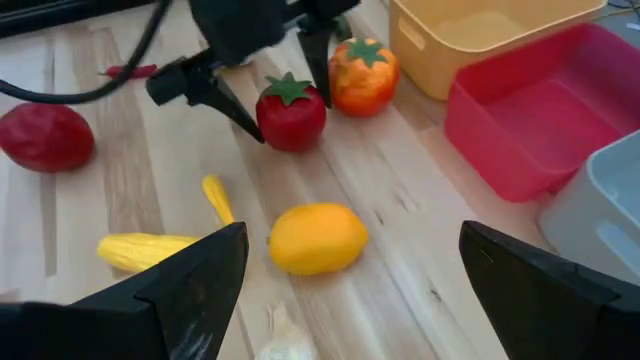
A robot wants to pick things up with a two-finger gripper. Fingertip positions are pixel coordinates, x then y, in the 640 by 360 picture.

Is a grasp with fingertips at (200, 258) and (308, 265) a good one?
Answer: No

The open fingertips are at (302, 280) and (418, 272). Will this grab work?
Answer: No

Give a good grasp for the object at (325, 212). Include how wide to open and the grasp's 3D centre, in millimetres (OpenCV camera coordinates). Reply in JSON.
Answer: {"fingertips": [[297, 201], [330, 295]], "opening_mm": 83, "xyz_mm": [-9, 50, 259]}

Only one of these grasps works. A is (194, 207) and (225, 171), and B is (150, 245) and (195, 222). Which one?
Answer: A

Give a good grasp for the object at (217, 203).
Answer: [[200, 210], [238, 192]]

